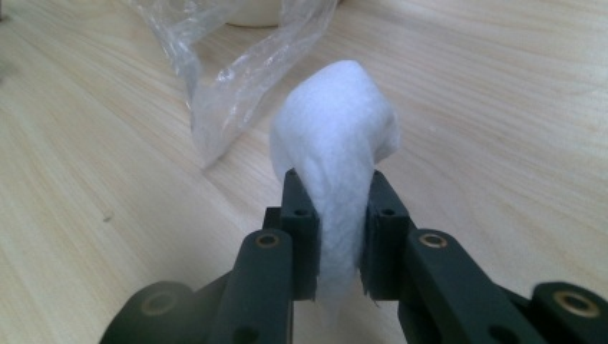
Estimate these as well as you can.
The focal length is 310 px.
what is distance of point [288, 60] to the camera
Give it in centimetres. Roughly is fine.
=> 17
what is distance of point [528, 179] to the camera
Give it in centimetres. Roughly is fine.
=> 13
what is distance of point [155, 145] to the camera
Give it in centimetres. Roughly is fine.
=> 17
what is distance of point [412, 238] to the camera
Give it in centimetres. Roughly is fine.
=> 7
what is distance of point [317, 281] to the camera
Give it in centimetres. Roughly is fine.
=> 8
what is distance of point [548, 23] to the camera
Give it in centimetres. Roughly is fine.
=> 18
